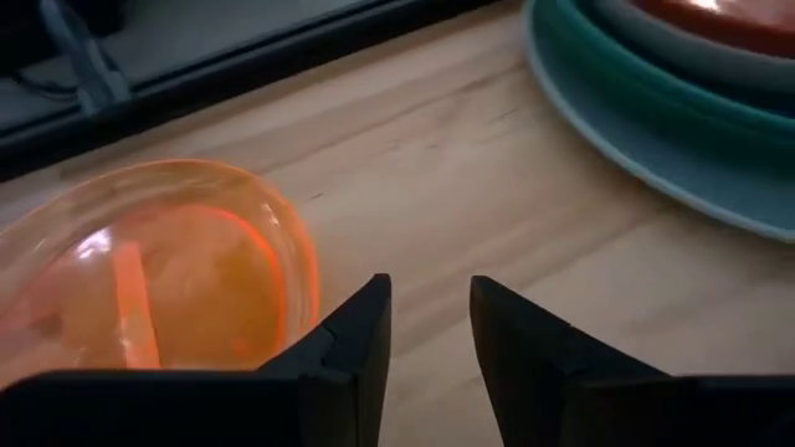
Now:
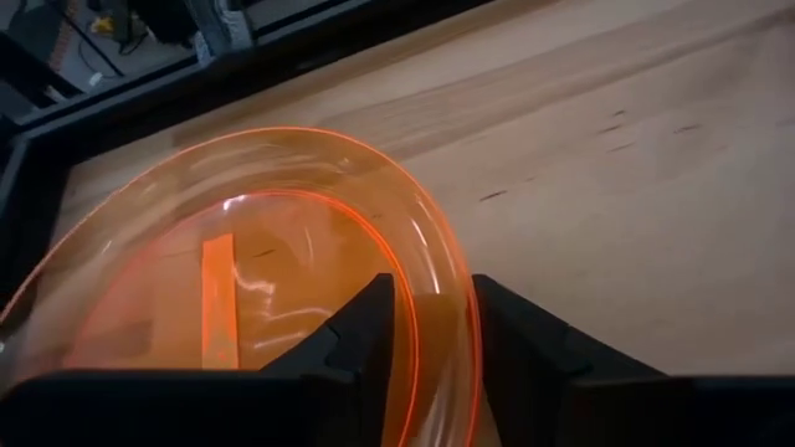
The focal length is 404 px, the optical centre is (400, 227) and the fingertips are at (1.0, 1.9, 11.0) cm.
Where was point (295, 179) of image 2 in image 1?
[182, 197]
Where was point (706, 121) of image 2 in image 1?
[437, 143]
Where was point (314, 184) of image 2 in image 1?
[200, 199]
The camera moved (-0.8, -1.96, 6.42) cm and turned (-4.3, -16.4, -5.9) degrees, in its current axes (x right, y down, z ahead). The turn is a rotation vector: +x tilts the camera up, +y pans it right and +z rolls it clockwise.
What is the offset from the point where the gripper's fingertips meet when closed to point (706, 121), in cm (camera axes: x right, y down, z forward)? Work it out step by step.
Match in image 1: (437, 143)
Lens distortion: small
With the camera's turn undone = (437, 143) rotated by (4.3, 16.4, 5.9) degrees = (573, 114)
Disparity in x = 573 - 706 = -133 px
Pixels from centre = 573 - 400 = 173 px
Depth = (focal length × move right - pixels from centre × move ahead) / disparity = (404 × (-0.8) - 173 × 6.42) / (-133) = (-323.2 - 1110.66) / (-133) = -1433.86 / (-133) = 10.8 cm
Right of the camera = (x - centre x) × depth / focal length = (706 - 400) × 10.8 / 404 = 8.2 cm
Down from the camera = (y - centre y) × depth / focal length = (121 - 227) × 10.8 / 404 = -2.8 cm
From the fingertips = (right, down, depth) - fingertips = (8.2, -2.8, 10.8) - (1.0, 1.9, 11.0) = (7.2, -4.7, -0.2) cm
Would closing now pinch that exact spot? no
